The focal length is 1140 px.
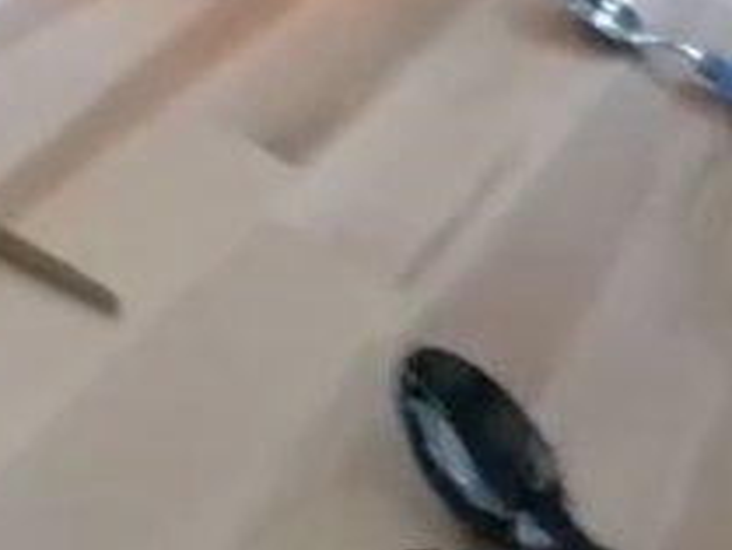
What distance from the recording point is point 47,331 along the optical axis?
26.2 centimetres

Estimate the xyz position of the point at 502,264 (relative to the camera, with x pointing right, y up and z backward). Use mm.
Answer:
(39, 2, -332)

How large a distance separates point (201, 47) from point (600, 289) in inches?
5.61

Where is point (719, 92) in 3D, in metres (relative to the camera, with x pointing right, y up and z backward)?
(0.134, 0.068, -0.444)

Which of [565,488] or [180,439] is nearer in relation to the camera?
[180,439]

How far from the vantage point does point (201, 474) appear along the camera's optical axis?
247mm

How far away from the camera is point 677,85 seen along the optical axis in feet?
1.439

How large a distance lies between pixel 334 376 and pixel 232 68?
4.79 inches

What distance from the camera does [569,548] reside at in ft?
0.857

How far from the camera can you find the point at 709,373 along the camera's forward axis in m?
0.326

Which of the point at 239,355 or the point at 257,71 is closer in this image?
the point at 239,355

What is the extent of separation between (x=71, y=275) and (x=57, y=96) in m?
0.070

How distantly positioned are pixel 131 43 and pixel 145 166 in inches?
2.17

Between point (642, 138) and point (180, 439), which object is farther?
point (642, 138)

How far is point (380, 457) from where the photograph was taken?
0.267 m

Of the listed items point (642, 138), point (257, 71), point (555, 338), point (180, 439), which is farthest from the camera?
point (642, 138)

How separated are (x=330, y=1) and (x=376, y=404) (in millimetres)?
177

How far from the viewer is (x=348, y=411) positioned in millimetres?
273

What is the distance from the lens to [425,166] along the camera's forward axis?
0.353 meters

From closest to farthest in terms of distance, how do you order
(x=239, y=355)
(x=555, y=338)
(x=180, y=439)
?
(x=180, y=439)
(x=239, y=355)
(x=555, y=338)

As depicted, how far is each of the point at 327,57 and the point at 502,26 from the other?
8.3 centimetres

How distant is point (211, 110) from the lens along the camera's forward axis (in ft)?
1.113

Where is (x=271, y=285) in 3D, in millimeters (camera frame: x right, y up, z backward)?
(-25, -3, -296)
